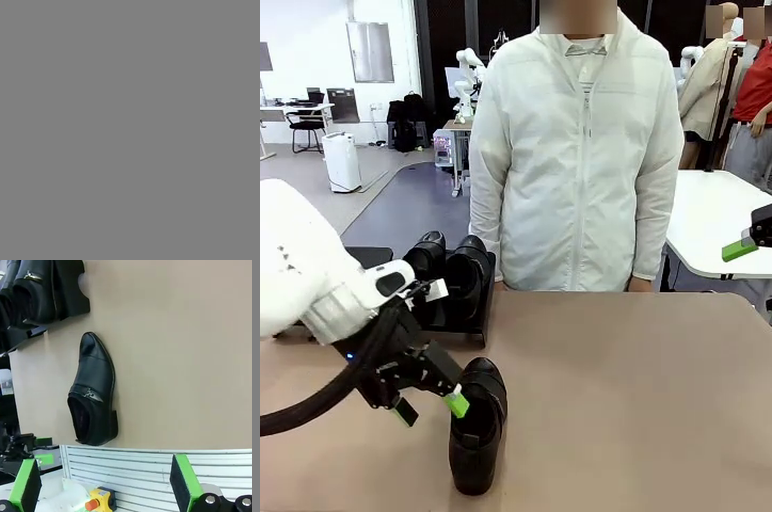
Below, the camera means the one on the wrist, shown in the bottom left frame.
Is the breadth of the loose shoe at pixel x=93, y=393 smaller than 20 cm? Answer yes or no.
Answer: Yes.
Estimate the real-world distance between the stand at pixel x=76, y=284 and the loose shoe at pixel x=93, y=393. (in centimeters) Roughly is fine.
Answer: My estimate is 29 cm.
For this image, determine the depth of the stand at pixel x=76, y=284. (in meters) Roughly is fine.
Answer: Looks like 0.61 m.
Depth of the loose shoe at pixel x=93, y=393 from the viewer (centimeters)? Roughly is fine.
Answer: Close to 55 cm.
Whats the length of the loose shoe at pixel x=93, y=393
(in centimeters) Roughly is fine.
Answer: About 27 cm.
